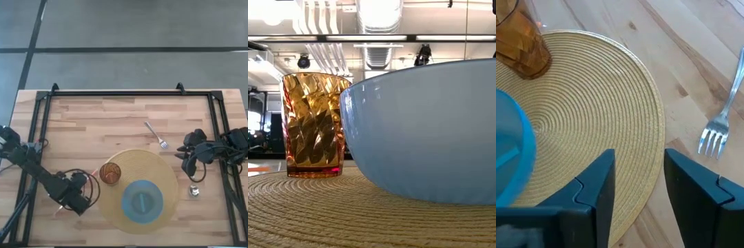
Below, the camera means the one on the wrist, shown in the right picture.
- For this photo, is the spot at x=546, y=116 or the spot at x=627, y=225 closer to the camera?
- Pretty sure it's the spot at x=627, y=225.
- For this photo, is the spot at x=497, y=35 or the spot at x=630, y=57 closer to the camera?
- Pretty sure it's the spot at x=497, y=35.
- For this photo, is the silver fork at x=719, y=126 or the spot at x=741, y=12 closer to the camera?
- Pretty sure it's the silver fork at x=719, y=126.
- how far is it the spot at x=627, y=225 to the silver fork at x=719, y=126
- Roughly 16.0 cm.
- Measure the spot at x=546, y=116 to the spot at x=630, y=57, straight line.
- Roughly 15.2 cm in a straight line.
